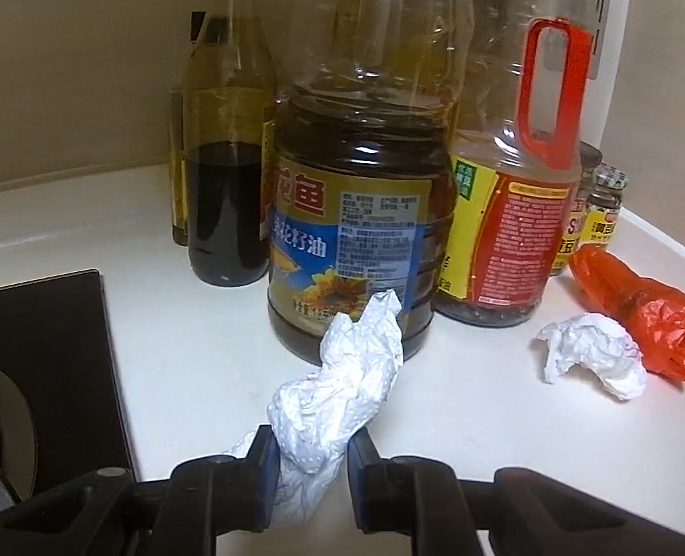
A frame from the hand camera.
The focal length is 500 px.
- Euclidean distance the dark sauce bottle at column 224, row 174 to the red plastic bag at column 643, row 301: 32.3 cm.
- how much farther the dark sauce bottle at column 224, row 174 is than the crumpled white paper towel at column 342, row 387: 18.9 cm.
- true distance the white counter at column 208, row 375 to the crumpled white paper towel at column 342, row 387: 17.2 cm.
